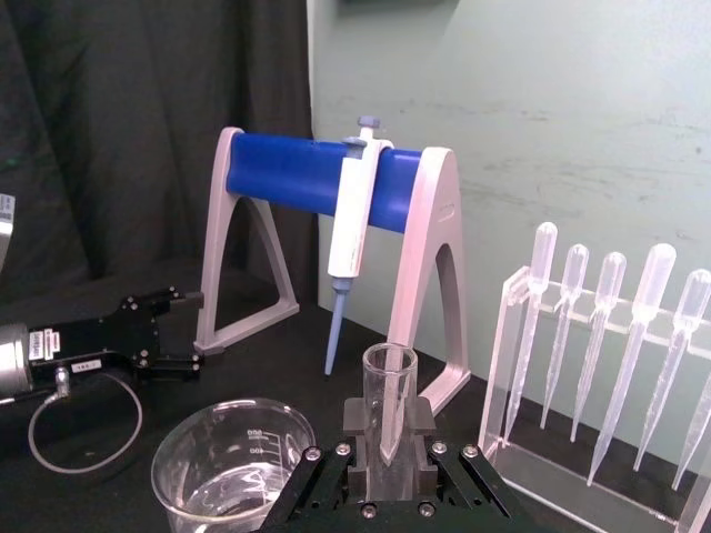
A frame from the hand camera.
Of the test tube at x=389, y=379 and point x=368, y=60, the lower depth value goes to the test tube at x=389, y=379.
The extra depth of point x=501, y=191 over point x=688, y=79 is 7.9 in.
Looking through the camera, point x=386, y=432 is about 5.4 in away.
